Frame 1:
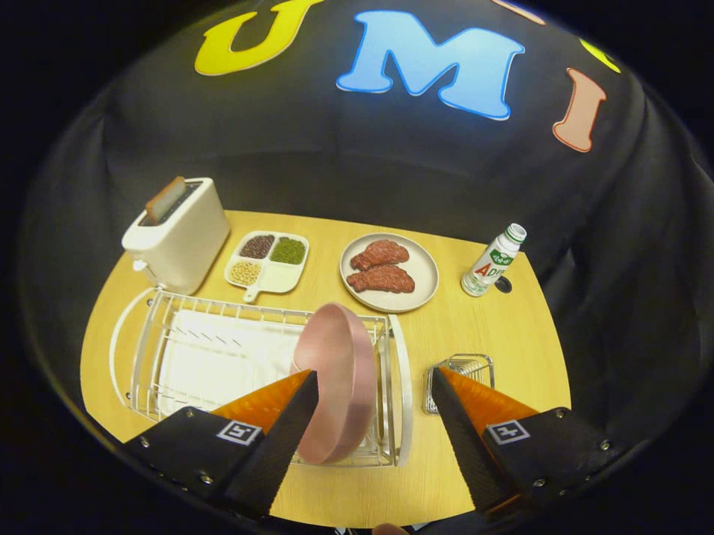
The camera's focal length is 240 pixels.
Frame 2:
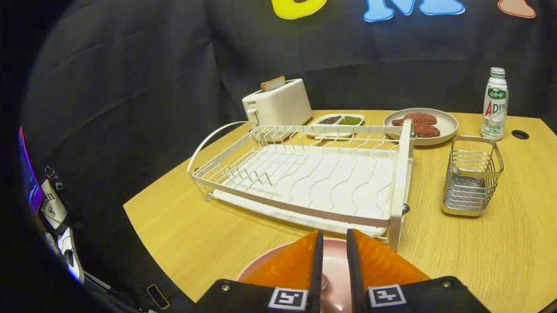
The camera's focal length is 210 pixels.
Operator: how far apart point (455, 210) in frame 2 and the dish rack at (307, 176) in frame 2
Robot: 26.4 cm or so.
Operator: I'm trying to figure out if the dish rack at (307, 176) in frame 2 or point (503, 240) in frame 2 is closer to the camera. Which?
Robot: Looks like point (503, 240) in frame 2.
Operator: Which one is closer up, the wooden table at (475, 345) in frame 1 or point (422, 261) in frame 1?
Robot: That would be the wooden table at (475, 345) in frame 1.
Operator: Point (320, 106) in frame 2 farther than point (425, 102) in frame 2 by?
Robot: That's about 29.2 cm.
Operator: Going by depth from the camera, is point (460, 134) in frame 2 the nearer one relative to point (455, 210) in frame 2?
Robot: no
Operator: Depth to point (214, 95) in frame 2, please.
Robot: The camera is 104.1 cm from point (214, 95) in frame 2.
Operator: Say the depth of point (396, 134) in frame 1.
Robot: Approximately 42.7 cm.
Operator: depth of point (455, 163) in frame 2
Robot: Around 29.9 cm.
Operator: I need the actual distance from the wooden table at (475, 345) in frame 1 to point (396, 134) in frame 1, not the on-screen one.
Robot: About 50.7 cm, straight-line.
